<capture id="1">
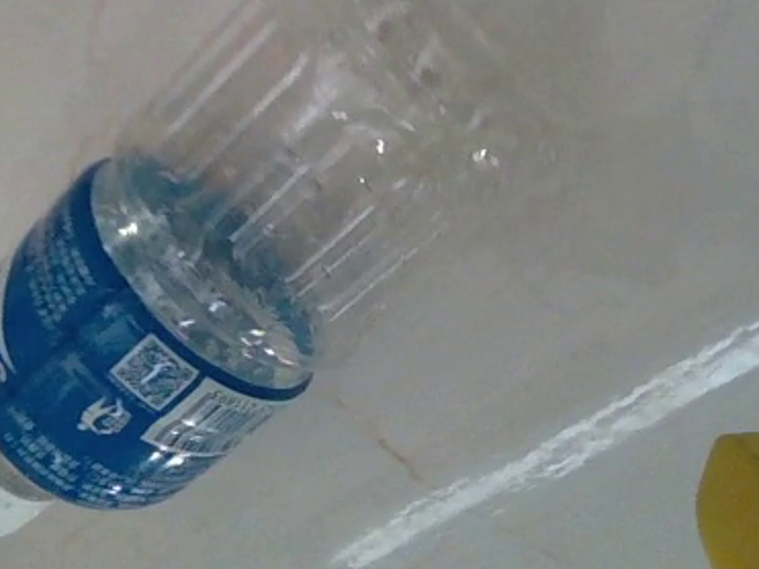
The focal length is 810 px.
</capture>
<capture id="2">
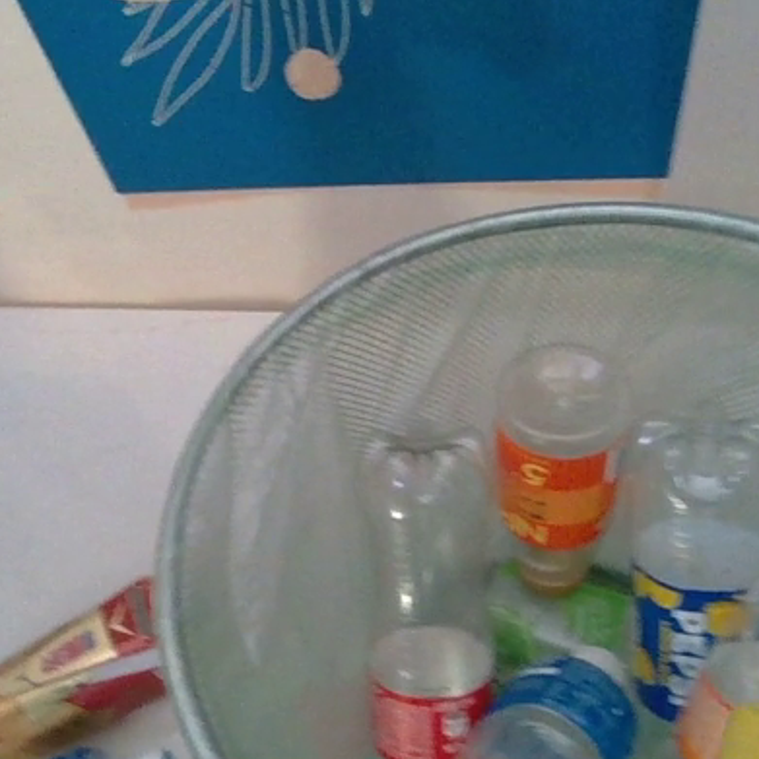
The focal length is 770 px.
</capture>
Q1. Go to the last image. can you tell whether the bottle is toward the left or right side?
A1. right

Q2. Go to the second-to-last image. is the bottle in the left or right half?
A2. left

